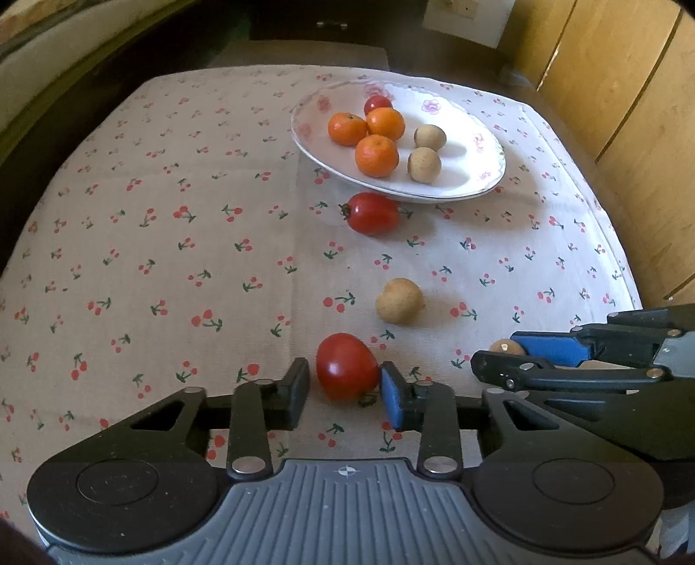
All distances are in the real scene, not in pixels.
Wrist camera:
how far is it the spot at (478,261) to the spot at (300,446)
171 millimeters
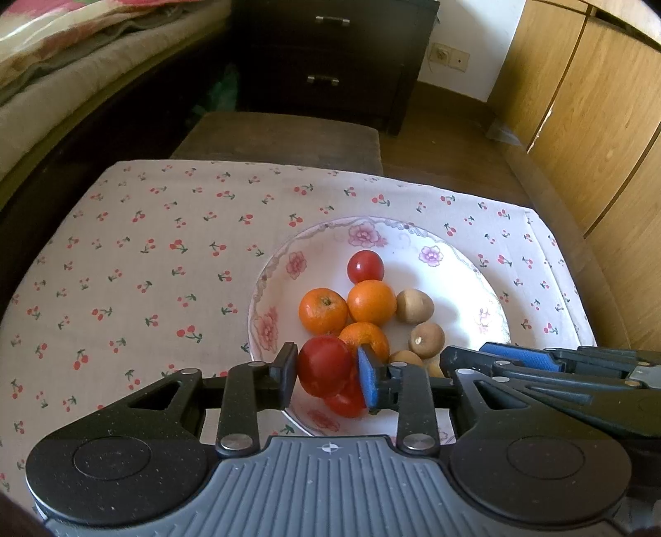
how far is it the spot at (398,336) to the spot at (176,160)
314 millimeters
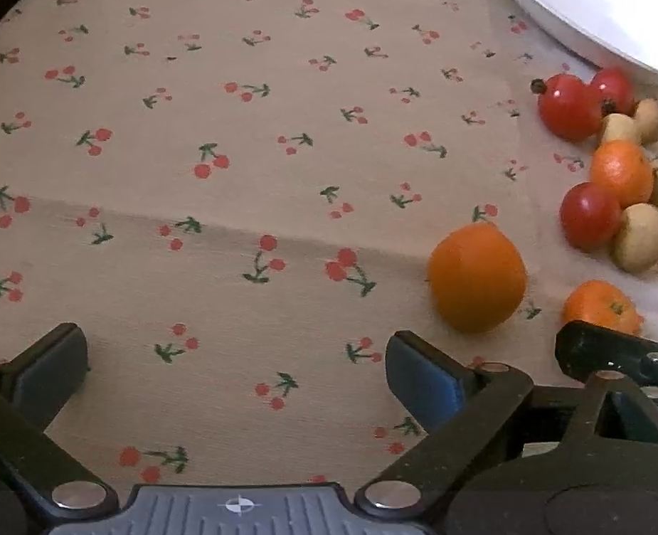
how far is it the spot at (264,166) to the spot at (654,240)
171 millimeters
